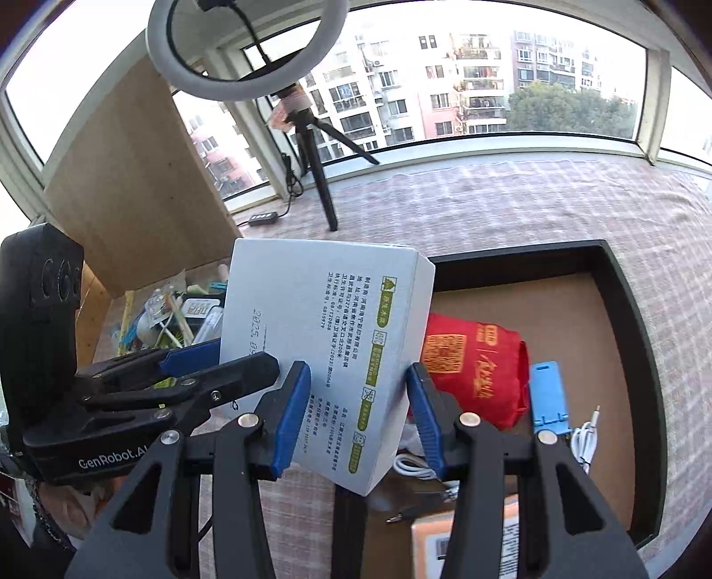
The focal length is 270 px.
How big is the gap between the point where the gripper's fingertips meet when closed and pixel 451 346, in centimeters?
12.1

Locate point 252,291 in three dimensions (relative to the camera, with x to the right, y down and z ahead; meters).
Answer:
(-0.058, -0.003, 0.146)

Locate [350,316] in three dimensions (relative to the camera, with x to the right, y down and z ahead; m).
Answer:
(-0.003, 0.008, 0.116)

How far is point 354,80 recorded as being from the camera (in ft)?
1.180

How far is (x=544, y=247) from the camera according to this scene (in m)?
0.243

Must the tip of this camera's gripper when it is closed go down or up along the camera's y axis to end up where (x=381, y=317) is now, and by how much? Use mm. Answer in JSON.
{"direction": "up", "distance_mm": 28}

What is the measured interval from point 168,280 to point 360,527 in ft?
1.883

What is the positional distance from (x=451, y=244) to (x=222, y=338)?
29.0 centimetres

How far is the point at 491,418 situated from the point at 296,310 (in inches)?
6.83

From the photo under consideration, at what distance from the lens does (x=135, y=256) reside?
0.460 m

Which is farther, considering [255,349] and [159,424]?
[255,349]

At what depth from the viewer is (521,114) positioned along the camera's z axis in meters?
0.369

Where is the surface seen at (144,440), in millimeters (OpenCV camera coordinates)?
(-73, 49, 63)

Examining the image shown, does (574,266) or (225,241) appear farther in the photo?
(225,241)

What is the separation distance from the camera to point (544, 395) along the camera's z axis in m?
0.198

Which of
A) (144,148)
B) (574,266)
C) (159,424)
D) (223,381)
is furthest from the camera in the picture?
(144,148)

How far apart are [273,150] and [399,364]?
44.8 cm

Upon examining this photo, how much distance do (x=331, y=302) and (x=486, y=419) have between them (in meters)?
0.164

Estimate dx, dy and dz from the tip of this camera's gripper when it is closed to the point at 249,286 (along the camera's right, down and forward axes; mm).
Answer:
(-62, -42, 18)

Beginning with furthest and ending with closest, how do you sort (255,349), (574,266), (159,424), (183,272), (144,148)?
1. (183,272)
2. (144,148)
3. (574,266)
4. (255,349)
5. (159,424)

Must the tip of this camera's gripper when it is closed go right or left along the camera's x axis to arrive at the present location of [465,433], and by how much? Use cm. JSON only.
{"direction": "right", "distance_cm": 3.1}

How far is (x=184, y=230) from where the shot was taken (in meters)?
0.417

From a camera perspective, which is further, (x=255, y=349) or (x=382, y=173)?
(x=382, y=173)

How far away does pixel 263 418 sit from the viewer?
78 millimetres

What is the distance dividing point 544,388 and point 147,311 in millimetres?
541

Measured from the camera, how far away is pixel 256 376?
4.95 inches

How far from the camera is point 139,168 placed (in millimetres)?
321
